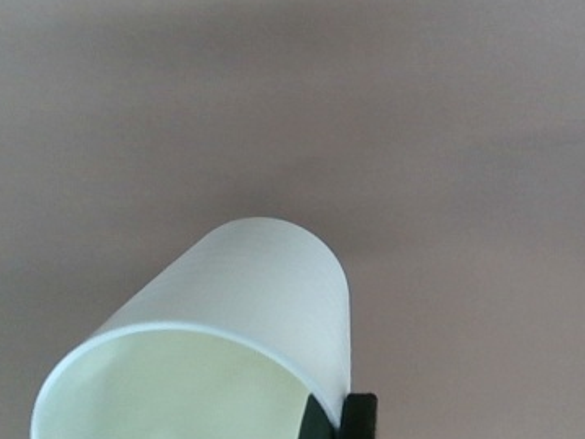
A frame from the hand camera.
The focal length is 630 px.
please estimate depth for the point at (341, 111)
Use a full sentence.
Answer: From the viewpoint of this photo, the point at (341, 111) is 30.9 cm away.
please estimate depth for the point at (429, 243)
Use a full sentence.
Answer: From the viewpoint of this photo, the point at (429, 243) is 32.8 cm away.
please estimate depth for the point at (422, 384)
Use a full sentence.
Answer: From the viewpoint of this photo, the point at (422, 384) is 36.4 cm away.
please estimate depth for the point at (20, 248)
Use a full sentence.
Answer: From the viewpoint of this photo, the point at (20, 248) is 37.1 cm away.
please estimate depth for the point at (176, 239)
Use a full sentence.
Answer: From the viewpoint of this photo, the point at (176, 239) is 35.3 cm away.
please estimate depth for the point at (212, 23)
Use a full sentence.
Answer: From the viewpoint of this photo, the point at (212, 23) is 30.3 cm away.
